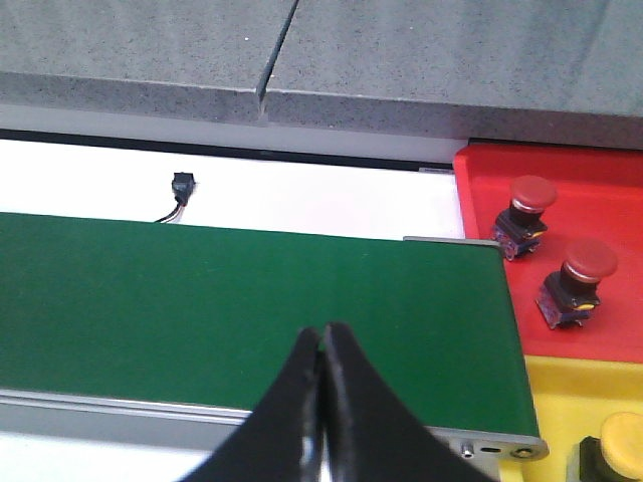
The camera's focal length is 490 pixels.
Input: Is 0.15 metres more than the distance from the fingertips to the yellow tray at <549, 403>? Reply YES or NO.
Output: NO
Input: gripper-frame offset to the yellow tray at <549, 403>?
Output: 0.168 metres right, then 0.183 metres down, then 0.209 metres forward
